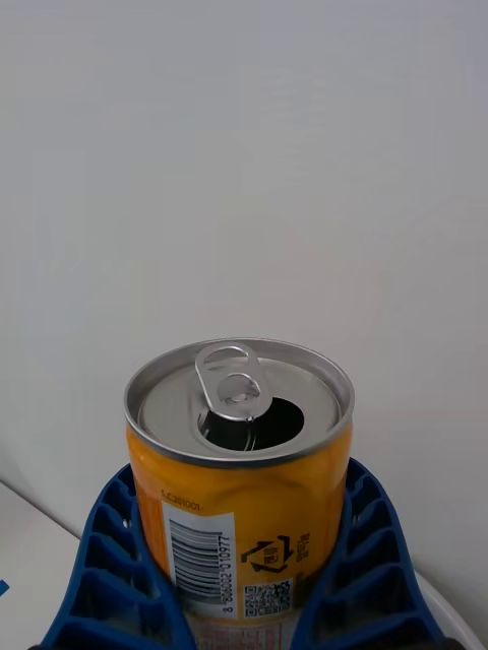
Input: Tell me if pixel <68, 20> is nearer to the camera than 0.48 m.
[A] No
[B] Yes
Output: B
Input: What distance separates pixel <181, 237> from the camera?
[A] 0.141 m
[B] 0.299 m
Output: B
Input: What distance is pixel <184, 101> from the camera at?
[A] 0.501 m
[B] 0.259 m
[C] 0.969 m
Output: B
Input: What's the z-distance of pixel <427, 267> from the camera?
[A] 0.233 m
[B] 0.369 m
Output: A
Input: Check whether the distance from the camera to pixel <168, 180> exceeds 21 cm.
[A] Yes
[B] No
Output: A
